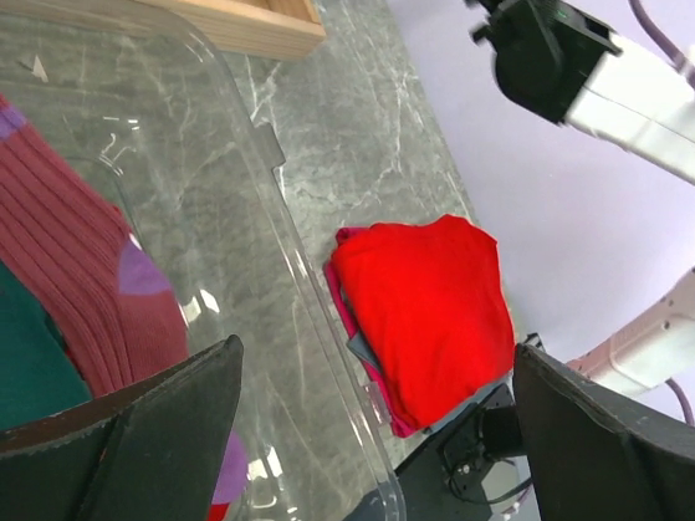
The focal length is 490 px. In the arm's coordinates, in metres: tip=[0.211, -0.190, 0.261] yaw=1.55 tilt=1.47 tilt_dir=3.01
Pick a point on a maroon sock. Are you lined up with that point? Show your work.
Maroon sock: at (69, 260)
Where the gripper would land, going straight down: (81, 459)
Error right in the picture ≈ -0.055 m
Error up in the picture ≈ 0.093 m
Picture right, in the arm's axes = (cos(yaw), sin(yaw)) = (cos(1.55), sin(1.55)) = (0.021, 1.000)
Picture up, in the arm's axes = (-sin(yaw), cos(yaw)) = (-1.000, 0.021)
Move = error right × picture right + error up × picture up = -0.055 × (0.021, 1.000) + 0.093 × (-1.000, 0.021) = (-0.094, -0.053) m
Goal = tip + move = (0.211, -0.190) + (-0.094, -0.053) = (0.117, -0.243) m
Length of the move = √((-0.094)² + (-0.053)²) = 0.108 m
Lined up (within 0.02 m)? 0.108 ≥ 0.02, so no
